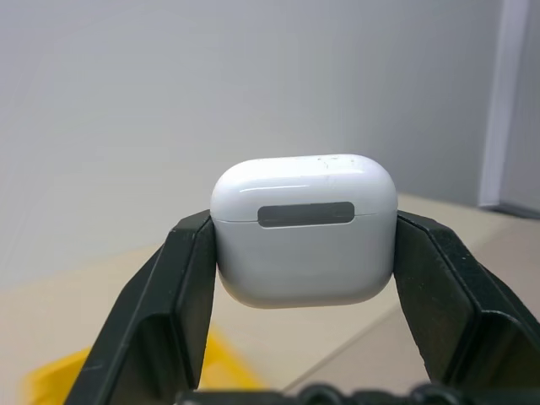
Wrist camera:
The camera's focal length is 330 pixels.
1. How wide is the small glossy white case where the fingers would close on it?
4.7cm.
